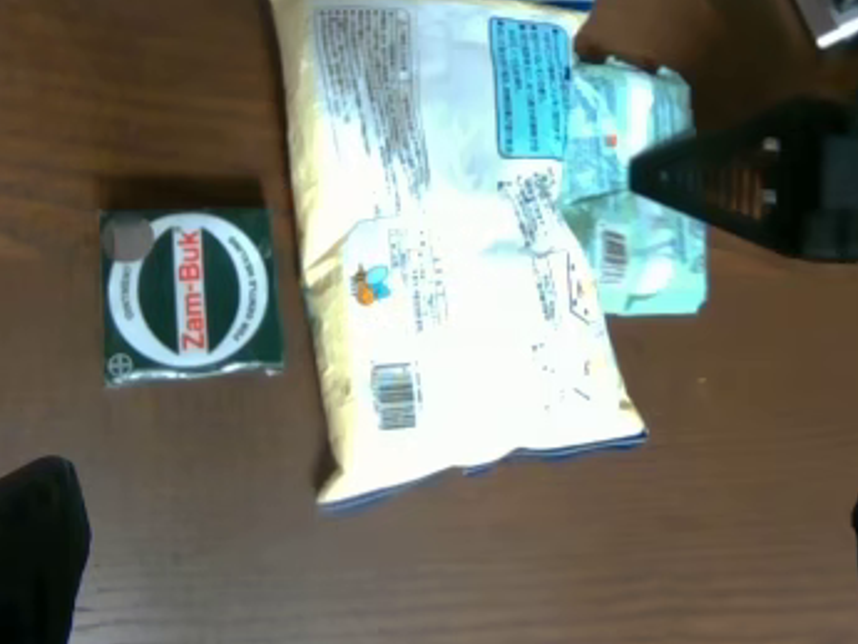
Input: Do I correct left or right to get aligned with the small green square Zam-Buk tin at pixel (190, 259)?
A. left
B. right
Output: A
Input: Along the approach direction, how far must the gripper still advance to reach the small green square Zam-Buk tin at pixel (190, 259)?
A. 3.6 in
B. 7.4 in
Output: B
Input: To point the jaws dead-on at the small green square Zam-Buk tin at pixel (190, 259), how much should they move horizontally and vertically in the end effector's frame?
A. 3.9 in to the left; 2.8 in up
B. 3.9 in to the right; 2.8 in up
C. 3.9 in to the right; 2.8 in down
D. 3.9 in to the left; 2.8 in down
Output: D
